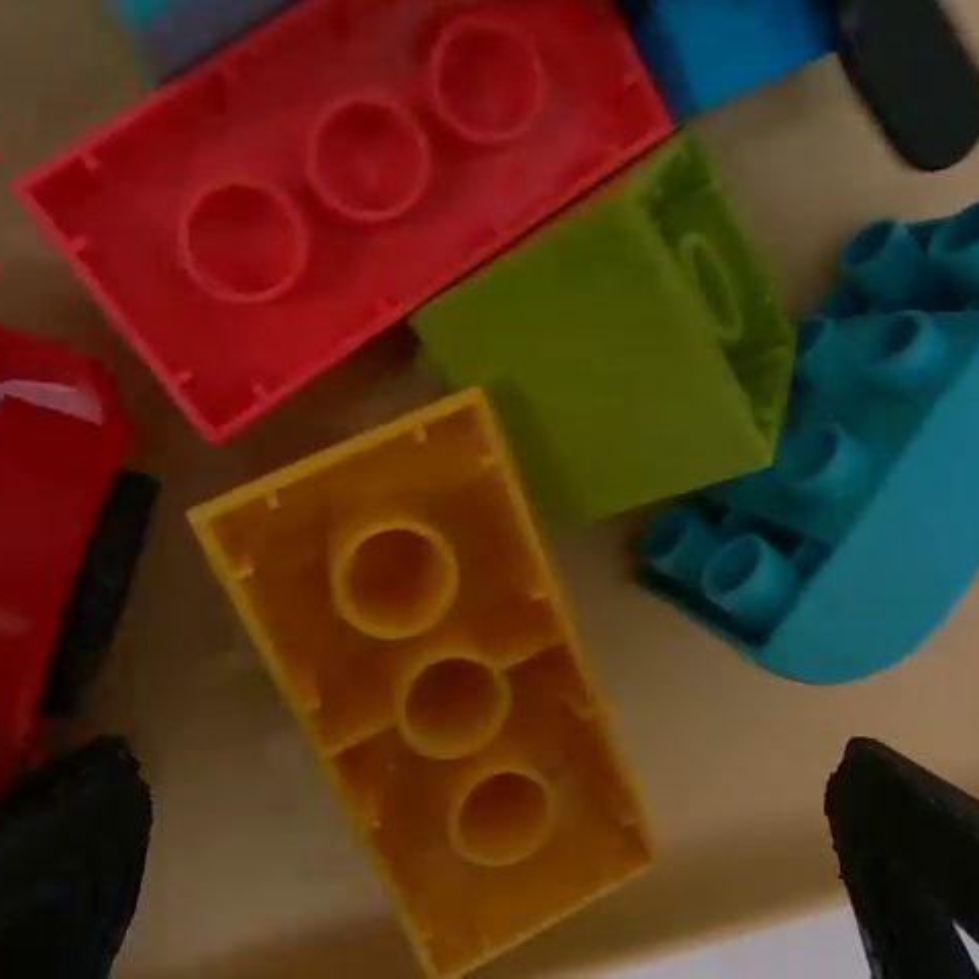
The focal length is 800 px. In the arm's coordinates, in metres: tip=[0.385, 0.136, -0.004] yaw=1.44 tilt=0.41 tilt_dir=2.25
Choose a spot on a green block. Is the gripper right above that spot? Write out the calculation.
Green block: at (614, 347)
Where the gripper would land: (482, 786)
Offset right in the picture ≈ 0.011 m
Offset up in the picture ≈ 0.052 m
Picture right, in the arm's axes = (cos(yaw), sin(yaw)) = (cos(1.44), sin(1.44)) = (0.130, 0.991)
Picture up, in the arm's axes = (-sin(yaw), cos(yaw)) = (-0.991, 0.130)
Move = offset right · picture right + offset up · picture up = 0.011 · (0.130, 0.991) + 0.052 · (-0.991, 0.130) = (-0.050, 0.018) m
New position = tip + move = (0.385, 0.136) + (-0.050, 0.018) = (0.335, 0.154) m
Length of the move = √((-0.050)² + 0.018²) = 0.053 m
Lined up (within 0.02 m)? 0.053 ≥ 0.02, so no
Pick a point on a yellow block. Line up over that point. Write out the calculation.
Yellow block: at (451, 704)
Where the gripper would land: (482, 786)
Offset right in the picture ≈ -0.005 m
Offset up in the picture ≈ 0.012 m
Picture right, in the arm's axes = (cos(yaw), sin(yaw)) = (cos(1.44), sin(1.44)) = (0.130, 0.991)
Picture up, in the arm's axes = (-sin(yaw), cos(yaw)) = (-0.991, 0.130)
Move = offset right · picture right + offset up · picture up = -0.005 · (0.130, 0.991) + 0.012 · (-0.991, 0.130) = (-0.013, -0.003) m
New position = tip + move = (0.385, 0.136) + (-0.013, -0.003) = (0.372, 0.133) m
Length of the move = √((-0.013)² + (-0.003)²) = 0.013 m
Lined up to begin with (within 0.02 m)? 0.013 < 0.02, so yes
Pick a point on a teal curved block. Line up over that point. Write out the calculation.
Teal curved block: at (890, 429)
Where the gripper would land: (482, 786)
Offset right in the picture ≈ 0.044 m
Offset up in the picture ≈ 0.043 m
Picture right, in the arm's axes = (cos(yaw), sin(yaw)) = (cos(1.44), sin(1.44)) = (0.130, 0.991)
Picture up, in the arm's axes = (-sin(yaw), cos(yaw)) = (-0.991, 0.130)
Move = offset right · picture right + offset up · picture up = 0.044 · (0.130, 0.991) + 0.043 · (-0.991, 0.130) = (-0.037, 0.049) m
New position = tip + move = (0.385, 0.136) + (-0.037, 0.049) = (0.348, 0.185) m
Length of the move = √((-0.037)² + 0.049²) = 0.061 m
Lined up to begin with (within 0.02 m)? 0.061 ≥ 0.02, so no
